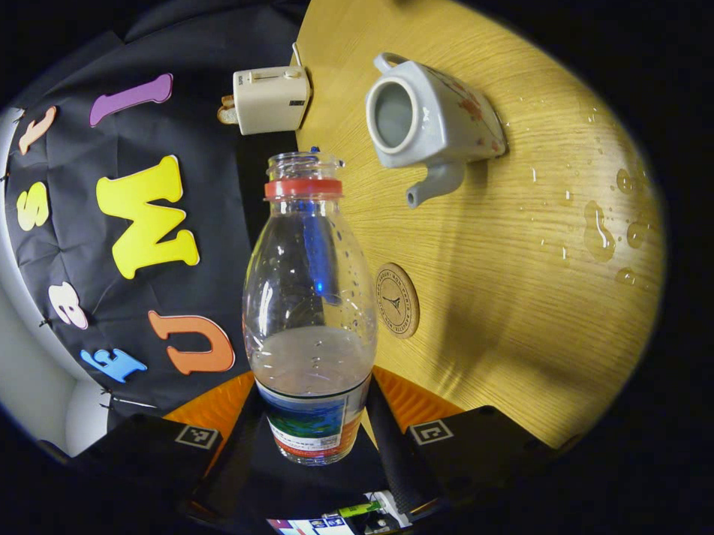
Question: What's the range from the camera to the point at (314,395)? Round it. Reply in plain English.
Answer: About 9 centimeters from the camera.

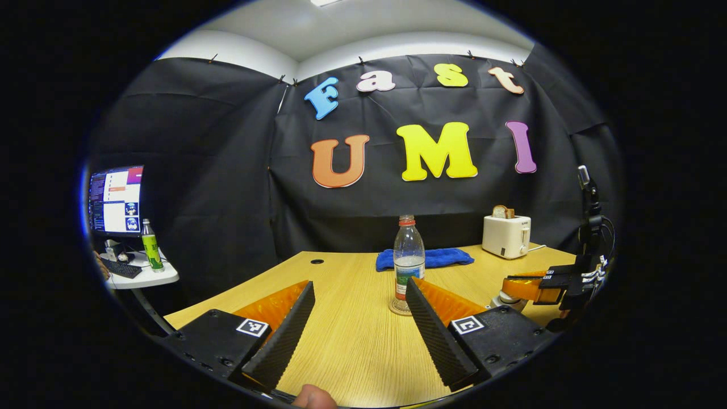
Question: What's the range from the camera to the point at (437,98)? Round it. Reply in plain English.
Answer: About 71 centimeters from the camera.

